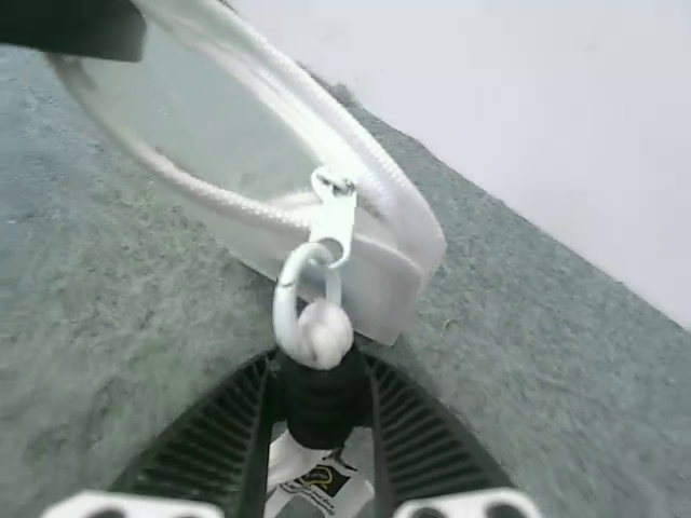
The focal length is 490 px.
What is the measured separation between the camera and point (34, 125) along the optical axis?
0.343 m

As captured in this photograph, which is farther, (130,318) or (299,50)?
(299,50)

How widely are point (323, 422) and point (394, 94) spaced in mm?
374

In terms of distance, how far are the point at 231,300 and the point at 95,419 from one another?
0.297 feet

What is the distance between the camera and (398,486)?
85mm

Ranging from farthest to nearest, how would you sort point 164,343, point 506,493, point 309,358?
point 164,343, point 309,358, point 506,493

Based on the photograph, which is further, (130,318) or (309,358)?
(130,318)

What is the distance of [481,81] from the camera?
0.392 m

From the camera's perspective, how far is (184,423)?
96 mm

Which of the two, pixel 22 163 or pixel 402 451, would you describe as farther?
pixel 22 163

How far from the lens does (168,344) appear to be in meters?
0.258

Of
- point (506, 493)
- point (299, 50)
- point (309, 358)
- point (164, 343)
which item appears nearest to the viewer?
point (506, 493)

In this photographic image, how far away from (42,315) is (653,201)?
39.9cm

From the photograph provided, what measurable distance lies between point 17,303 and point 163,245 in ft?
0.263

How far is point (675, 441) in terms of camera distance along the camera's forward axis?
0.293 meters

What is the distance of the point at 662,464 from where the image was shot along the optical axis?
0.280m

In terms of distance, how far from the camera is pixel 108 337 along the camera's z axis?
25.3 cm

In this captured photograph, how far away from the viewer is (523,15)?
14.12 inches

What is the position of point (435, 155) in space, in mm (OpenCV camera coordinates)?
(72, -93, 435)

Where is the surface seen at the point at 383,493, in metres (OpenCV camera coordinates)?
(0.005, 0.041, 0.085)

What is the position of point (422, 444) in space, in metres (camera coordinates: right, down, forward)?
(0.013, 0.036, 0.094)

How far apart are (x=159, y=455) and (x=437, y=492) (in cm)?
4.9

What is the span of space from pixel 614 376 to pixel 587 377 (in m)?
0.022
